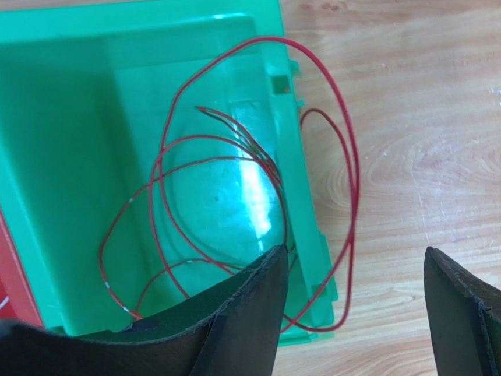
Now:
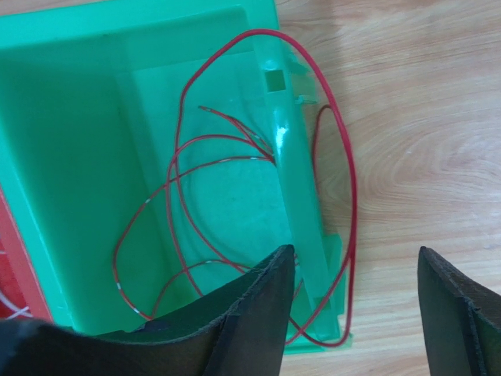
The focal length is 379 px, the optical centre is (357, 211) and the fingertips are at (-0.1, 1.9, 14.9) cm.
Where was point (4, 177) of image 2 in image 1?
out of view
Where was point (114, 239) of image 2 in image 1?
[98, 239]
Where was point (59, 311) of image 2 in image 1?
[49, 310]
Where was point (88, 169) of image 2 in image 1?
[75, 167]
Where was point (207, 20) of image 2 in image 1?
[216, 26]
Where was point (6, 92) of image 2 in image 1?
out of view
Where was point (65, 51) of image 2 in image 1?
[64, 48]
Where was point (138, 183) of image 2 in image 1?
[119, 183]
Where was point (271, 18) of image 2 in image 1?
[278, 27]
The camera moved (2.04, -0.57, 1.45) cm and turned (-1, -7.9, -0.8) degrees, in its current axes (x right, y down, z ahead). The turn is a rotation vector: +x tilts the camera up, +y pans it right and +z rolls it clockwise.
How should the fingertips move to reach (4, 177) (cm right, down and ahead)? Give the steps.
Same point in image 1: out of view, so can't triangulate
Estimated depth ≈ 14.4 cm
Right of the camera ≈ -13.6 cm
Down from the camera ≈ -1.3 cm
Offset = (right, down, depth) − fingertips = (-13.6, -1.3, 14.4) − (-0.1, 1.9, 14.9) = (-13.5, -3.2, -0.5) cm
Is that point where the fingertips would close? no
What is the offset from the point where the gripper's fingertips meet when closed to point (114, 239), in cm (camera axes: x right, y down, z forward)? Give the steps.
Same point in image 1: (98, 239)
Lens distortion: small
Without the rotation = (98, 239) rotated by (1, 7.9, 0.8) degrees = (168, 227)
Shift in x = 168 − 114 = 54 px
Pixels from centre = 168 − 357 = -189 px
Depth = (focal length × move right − pixels from centre × move ahead) ÷ shift = (379 × 2.04 − (-189) × 1.45) ÷ 54 = (773.16 − (-274.05)) ÷ 54 = 1047.21 ÷ 54 = 19.4 cm
Right of the camera ≈ -12.6 cm
Down from the camera ≈ 1.5 cm
Offset = (right, down, depth) − fingertips = (-12.6, 1.5, 19.4) − (-0.1, 1.9, 14.9) = (-12.5, -0.4, 4.5) cm
Is that point where the fingertips would close? no
